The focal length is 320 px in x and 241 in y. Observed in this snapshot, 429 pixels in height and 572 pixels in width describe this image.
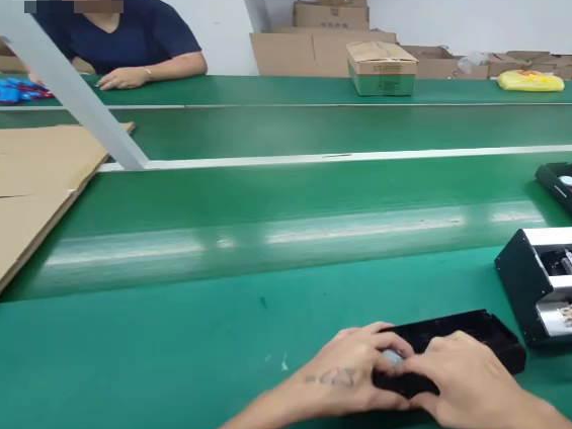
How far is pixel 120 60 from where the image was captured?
150.5 centimetres

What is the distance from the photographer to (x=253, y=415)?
0.319 metres

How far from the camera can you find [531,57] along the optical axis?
97.74 inches

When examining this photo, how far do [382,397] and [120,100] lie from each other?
1.517 meters

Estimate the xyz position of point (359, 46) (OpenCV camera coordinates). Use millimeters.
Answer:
(255, -847, 1169)

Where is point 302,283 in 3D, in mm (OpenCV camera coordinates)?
(29, 151, 565)

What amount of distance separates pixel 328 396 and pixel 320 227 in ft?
1.335

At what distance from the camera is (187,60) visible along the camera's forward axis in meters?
1.415

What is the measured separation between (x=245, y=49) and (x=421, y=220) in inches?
92.27

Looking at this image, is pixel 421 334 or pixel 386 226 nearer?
pixel 421 334

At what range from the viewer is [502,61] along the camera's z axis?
2.379 meters

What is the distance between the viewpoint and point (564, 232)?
35.5 centimetres

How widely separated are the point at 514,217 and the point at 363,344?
0.484 metres

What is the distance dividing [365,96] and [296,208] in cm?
75.9

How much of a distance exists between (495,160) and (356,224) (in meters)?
0.420

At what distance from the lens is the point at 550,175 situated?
2.003 ft

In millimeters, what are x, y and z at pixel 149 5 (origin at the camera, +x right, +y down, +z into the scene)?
(-456, -994, 1371)

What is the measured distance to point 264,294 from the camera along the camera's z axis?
1.856ft

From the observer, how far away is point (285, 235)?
670mm
